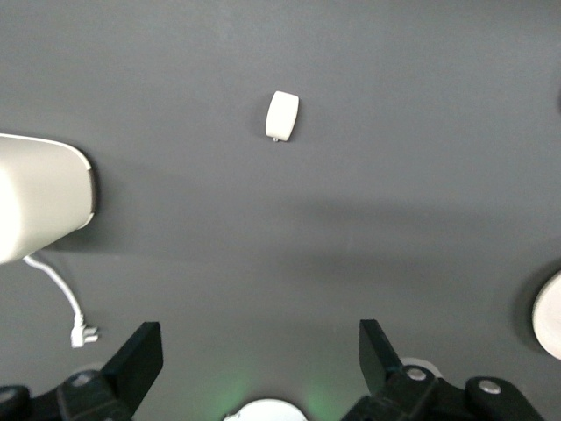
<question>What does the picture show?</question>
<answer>Several white objects, one with a white cord and plug beside it, lie on a grey surface, with black gripper fingers at the bottom edge.</answer>
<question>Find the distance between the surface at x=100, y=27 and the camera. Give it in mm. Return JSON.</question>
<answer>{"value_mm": 457}</answer>
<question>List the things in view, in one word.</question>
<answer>Objects</answer>
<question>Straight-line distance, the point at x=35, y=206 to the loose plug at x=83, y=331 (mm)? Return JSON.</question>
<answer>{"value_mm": 301}</answer>
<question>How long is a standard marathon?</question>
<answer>A standard marathon is about 42.2 kilometres long.</answer>
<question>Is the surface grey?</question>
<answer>Yes, the surface is grey.</answer>
